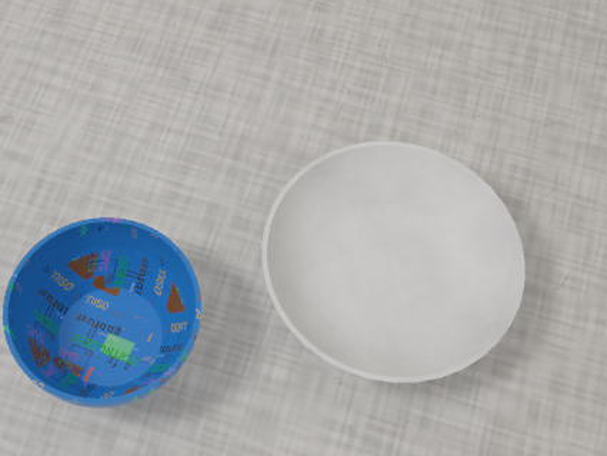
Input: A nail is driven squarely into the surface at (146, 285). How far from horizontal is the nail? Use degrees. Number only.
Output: 38
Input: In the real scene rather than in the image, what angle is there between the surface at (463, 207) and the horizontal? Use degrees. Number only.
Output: 46
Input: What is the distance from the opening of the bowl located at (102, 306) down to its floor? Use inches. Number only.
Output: 1.9
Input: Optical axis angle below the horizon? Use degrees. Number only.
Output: 64
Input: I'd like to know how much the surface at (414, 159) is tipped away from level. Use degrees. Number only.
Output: 58
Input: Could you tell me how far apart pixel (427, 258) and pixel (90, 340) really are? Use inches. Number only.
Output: 8.2
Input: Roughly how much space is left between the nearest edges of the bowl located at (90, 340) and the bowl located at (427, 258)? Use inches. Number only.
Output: 1.6
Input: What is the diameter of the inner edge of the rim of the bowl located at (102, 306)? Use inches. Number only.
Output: 4.0
